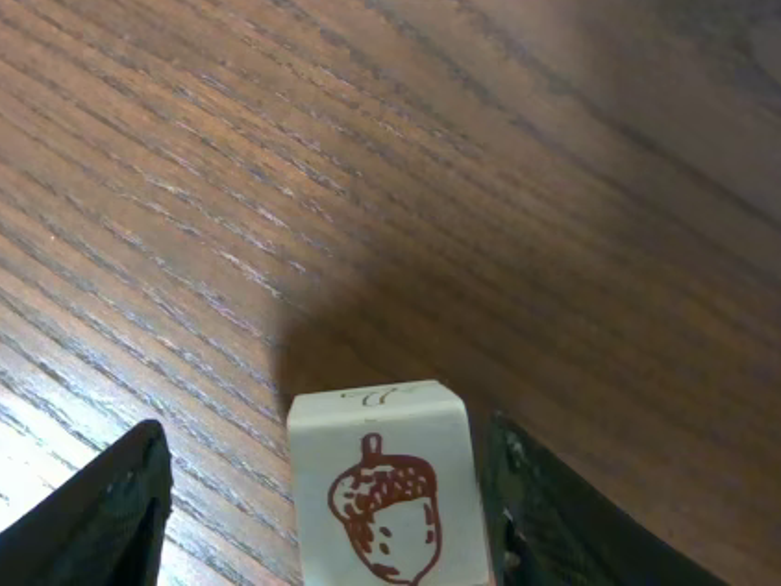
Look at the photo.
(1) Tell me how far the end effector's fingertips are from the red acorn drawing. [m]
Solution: 0.013
